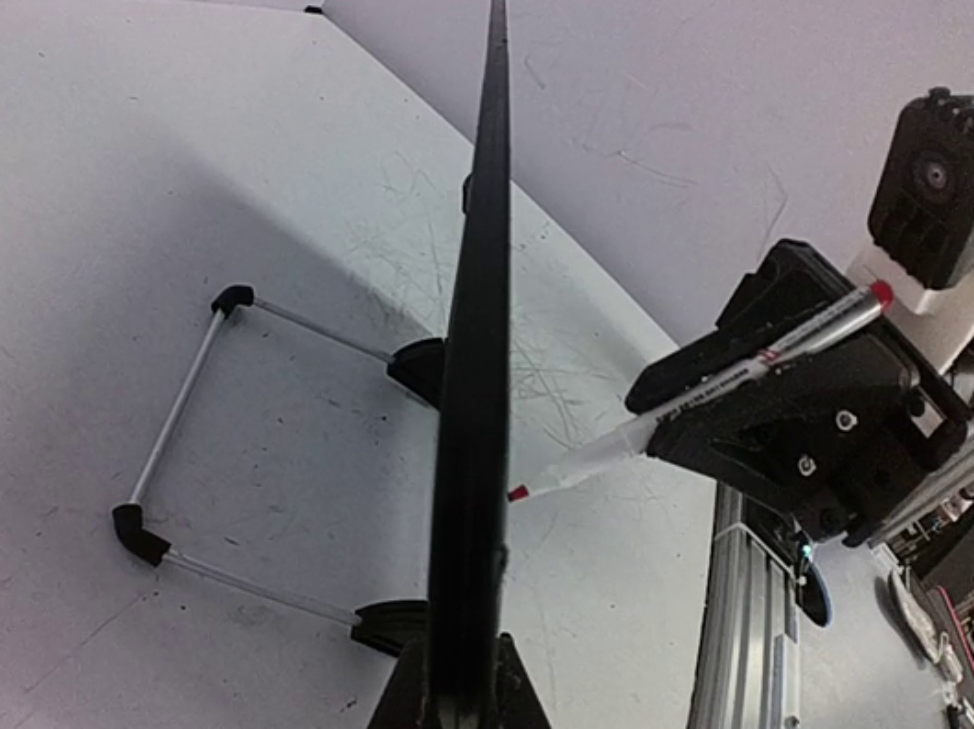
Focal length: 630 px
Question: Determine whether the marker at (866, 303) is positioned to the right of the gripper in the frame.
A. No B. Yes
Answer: B.

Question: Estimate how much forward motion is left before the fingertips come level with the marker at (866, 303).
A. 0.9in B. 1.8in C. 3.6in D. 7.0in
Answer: C.

